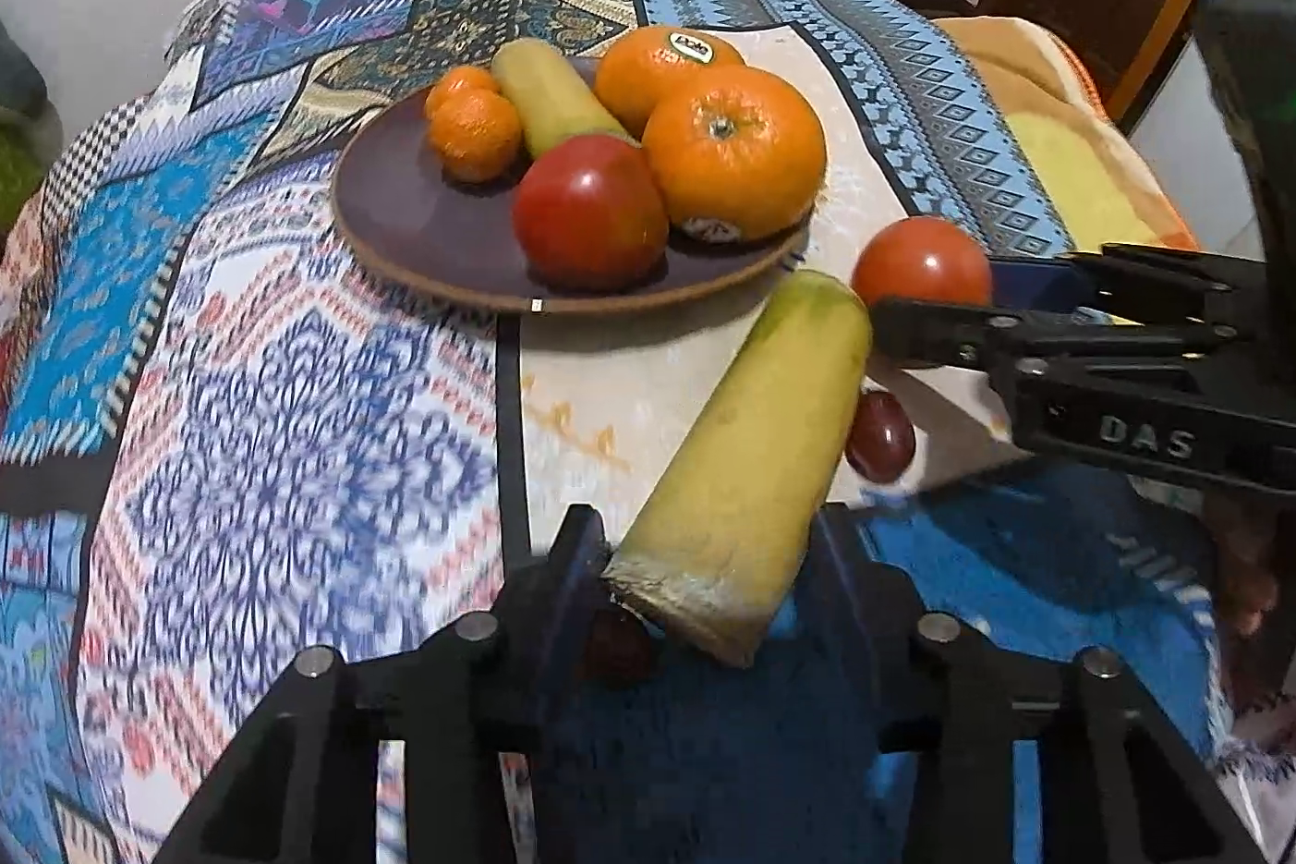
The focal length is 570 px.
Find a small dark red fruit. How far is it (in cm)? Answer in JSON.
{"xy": [881, 432], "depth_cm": 15.9}
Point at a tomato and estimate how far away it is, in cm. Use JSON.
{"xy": [921, 264], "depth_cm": 16.4}
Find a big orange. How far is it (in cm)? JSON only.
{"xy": [732, 154], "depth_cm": 16.5}
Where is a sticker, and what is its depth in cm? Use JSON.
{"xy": [691, 48], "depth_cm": 19.5}
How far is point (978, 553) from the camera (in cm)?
14.9
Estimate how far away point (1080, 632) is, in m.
0.13
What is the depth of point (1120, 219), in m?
0.25
